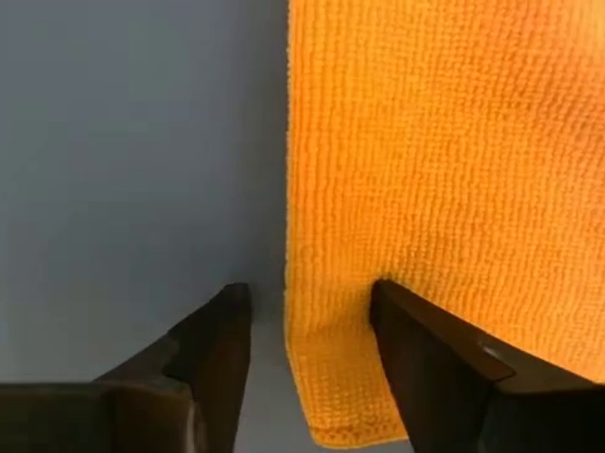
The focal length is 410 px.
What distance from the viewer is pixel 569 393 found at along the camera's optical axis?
0.05 metres

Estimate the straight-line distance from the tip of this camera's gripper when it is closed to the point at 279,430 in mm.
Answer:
41

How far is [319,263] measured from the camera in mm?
92

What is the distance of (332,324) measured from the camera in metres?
0.10

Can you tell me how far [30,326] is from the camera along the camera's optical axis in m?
0.10

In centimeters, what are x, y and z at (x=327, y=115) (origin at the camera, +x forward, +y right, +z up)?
(8.5, 0.5, 2.3)

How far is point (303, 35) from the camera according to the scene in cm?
8.0

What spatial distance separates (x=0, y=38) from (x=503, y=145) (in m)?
0.11

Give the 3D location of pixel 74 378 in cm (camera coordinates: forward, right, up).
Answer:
(10.5, -6.1, -4.1)

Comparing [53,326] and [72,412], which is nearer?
[72,412]

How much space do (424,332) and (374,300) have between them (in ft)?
0.09

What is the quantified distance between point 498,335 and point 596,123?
5.4 centimetres

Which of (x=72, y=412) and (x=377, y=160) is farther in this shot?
(x=377, y=160)

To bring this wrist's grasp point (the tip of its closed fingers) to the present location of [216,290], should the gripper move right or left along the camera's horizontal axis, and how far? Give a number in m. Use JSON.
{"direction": "left", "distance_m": 0.024}

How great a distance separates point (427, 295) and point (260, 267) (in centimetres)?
4.2

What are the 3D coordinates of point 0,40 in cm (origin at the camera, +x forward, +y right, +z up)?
(8.0, -6.3, 3.9)

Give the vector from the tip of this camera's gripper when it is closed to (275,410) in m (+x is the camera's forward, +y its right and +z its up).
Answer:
(0.005, -0.010, -0.032)

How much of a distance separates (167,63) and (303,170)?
3.7 centimetres

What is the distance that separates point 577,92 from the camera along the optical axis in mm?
91

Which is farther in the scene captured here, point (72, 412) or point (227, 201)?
point (227, 201)

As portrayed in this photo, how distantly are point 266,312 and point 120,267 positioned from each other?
0.04 metres

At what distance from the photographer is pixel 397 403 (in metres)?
0.09

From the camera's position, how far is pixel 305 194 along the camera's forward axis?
0.286ft

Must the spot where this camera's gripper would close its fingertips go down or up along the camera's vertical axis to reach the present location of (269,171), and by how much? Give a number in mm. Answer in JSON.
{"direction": "up", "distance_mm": 33}

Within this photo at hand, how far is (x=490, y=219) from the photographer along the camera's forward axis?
0.320 feet
